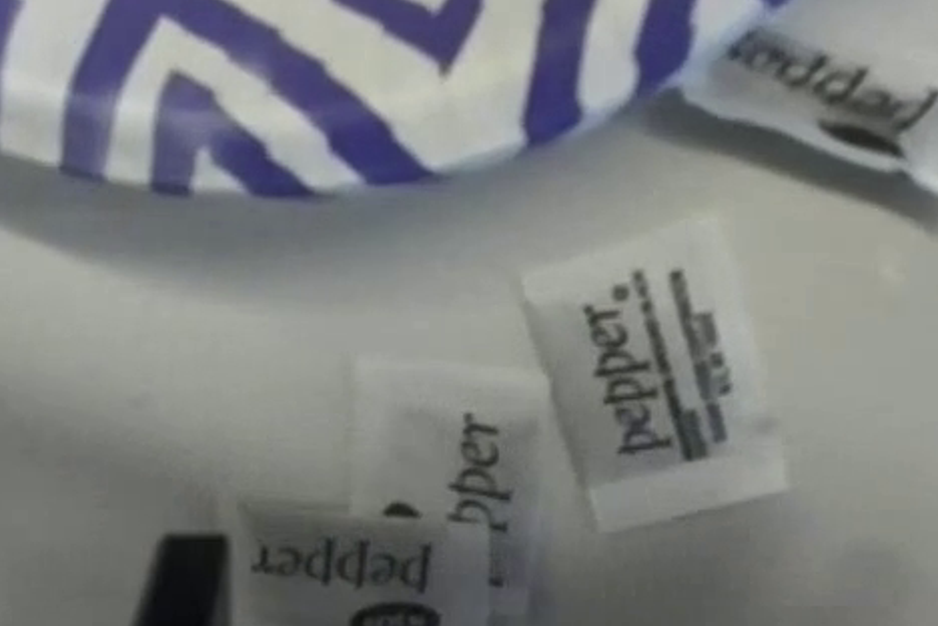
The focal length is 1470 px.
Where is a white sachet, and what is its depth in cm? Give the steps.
Location: (640, 322)
Endpoints: (558, 405), (757, 350)
Size in pixels = √((757 - 558)² + (405 - 350)²) = 206 px
True size ≈ 2.6 cm
Depth = focal length · true size / size in pixels = 1470 · 2.6 / 206 = 18.6 cm
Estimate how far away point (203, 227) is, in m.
0.186
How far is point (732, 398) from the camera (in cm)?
18.8
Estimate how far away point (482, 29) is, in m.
0.140
